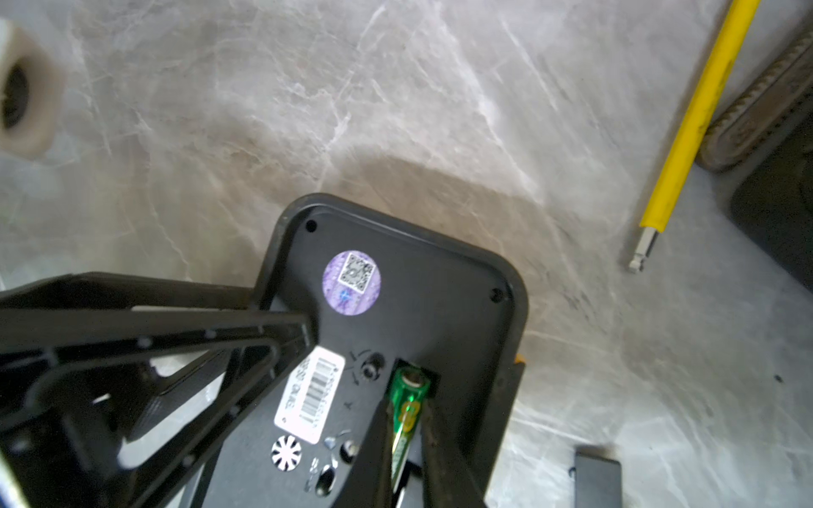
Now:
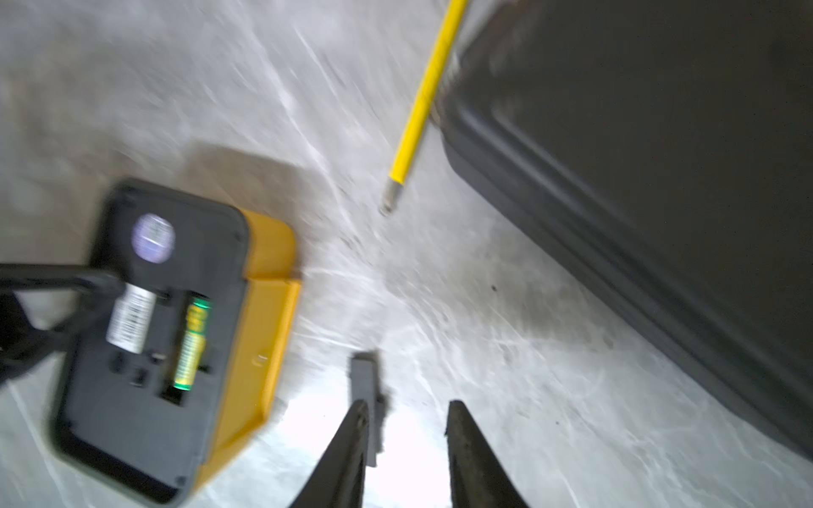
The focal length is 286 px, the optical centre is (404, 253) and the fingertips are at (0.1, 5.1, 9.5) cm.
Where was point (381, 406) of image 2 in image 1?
out of view
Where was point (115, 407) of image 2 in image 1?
out of view
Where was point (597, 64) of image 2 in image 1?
out of view
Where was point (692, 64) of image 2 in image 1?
out of view
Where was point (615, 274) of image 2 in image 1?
out of view
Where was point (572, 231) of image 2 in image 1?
out of view
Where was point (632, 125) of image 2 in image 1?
out of view
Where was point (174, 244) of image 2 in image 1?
[378, 291]
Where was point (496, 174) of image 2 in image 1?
out of view
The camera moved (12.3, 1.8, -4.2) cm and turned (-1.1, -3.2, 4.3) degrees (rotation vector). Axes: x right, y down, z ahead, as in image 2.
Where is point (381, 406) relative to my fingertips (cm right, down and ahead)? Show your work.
Same point in image 1: out of view, so can't triangulate
Depth ~ 16.4 cm
Right of the camera ~ -1.3 cm
Down from the camera ~ 8.2 cm
From the fingertips = (right, down, depth) - fingertips = (-1.3, 8.2, 16.4) - (0.1, 5.1, 9.5) = (-1.4, 3.1, 6.9) cm
Between the fingers? no
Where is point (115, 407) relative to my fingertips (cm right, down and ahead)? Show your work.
Same point in image 1: out of view, so can't triangulate
Depth ~ 15.5 cm
Right of the camera ~ -15.8 cm
Down from the camera ~ 7.8 cm
From the fingertips = (right, down, depth) - fingertips = (-15.8, 7.8, 15.5) - (0.1, 5.1, 9.5) = (-15.9, 2.7, 6.0) cm
Between the fingers? no
